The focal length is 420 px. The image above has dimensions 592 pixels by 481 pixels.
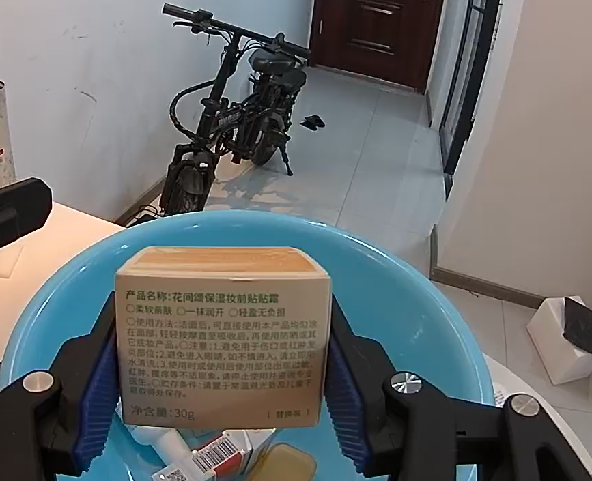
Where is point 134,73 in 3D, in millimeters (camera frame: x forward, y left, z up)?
(1320, 563, 591)

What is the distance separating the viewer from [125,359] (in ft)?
0.29

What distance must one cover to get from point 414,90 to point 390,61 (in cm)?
35.4

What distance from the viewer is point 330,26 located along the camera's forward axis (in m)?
3.49

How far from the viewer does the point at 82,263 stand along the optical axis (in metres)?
0.27

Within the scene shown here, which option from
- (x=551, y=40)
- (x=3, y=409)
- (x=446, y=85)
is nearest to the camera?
(x=3, y=409)

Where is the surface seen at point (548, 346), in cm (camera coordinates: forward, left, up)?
(130.4, -93.8, -40.4)

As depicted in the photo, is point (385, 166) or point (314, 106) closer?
point (385, 166)

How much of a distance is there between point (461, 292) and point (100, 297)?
1570mm

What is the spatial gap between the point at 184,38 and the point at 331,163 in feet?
3.51

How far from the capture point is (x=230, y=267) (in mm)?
97

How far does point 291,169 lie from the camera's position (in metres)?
2.18

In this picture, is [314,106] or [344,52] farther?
[344,52]

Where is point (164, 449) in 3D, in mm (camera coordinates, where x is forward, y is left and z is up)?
(252, 83, -146)

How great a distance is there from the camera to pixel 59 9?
2.844 ft

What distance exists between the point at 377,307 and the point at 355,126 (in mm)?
2600

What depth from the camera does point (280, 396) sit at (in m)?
0.10

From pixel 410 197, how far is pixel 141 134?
138.3 cm

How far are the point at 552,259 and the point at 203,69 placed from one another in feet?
5.72

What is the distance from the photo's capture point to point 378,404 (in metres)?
0.08

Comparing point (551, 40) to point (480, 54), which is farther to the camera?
point (480, 54)

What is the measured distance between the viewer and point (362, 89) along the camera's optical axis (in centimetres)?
346.0

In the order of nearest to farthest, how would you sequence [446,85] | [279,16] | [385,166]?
[385,166] → [279,16] → [446,85]
